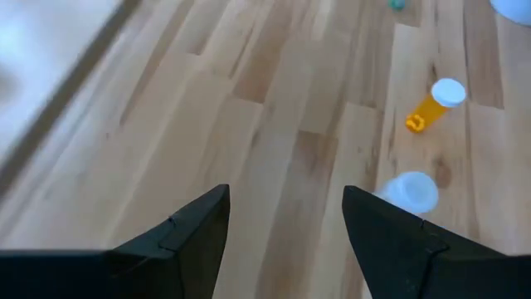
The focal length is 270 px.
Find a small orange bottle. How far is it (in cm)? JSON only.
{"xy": [446, 95], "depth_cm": 23.6}
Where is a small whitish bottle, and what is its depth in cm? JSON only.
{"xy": [410, 191], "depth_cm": 20.2}
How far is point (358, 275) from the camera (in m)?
0.23
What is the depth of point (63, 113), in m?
0.28
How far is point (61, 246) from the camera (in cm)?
23.4
